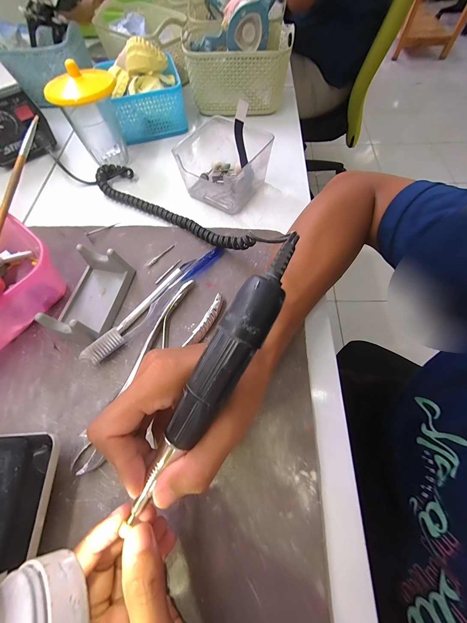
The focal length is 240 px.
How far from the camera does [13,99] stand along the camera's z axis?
34.1cm

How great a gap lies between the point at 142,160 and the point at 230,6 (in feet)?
0.795

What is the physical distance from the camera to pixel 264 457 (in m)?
0.204

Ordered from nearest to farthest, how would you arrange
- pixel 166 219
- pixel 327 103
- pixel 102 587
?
1. pixel 102 587
2. pixel 166 219
3. pixel 327 103

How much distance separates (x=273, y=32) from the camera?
402mm

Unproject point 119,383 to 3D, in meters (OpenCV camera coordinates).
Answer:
(-0.110, 0.069, 0.235)

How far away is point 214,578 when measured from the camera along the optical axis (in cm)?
17.2

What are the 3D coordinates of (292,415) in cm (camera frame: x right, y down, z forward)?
(5.3, 9.3, 21.7)

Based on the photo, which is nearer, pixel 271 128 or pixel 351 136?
pixel 271 128

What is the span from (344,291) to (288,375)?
3.392 ft

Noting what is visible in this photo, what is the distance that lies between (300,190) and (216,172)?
0.123 meters

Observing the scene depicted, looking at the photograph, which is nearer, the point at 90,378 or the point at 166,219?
the point at 90,378

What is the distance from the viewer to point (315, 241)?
235mm

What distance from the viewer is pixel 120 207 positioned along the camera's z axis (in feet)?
1.148

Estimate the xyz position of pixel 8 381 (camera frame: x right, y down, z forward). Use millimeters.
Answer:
(-222, 69, 241)

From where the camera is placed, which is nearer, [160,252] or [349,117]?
[160,252]

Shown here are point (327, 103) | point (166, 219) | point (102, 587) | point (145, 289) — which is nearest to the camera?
point (102, 587)

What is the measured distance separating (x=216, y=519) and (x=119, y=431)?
0.119 meters

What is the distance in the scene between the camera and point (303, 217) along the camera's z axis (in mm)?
252

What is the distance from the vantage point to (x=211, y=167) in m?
0.359

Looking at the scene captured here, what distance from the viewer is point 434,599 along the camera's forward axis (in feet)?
0.708

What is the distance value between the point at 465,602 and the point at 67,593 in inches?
12.20

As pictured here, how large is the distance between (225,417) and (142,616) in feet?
0.319
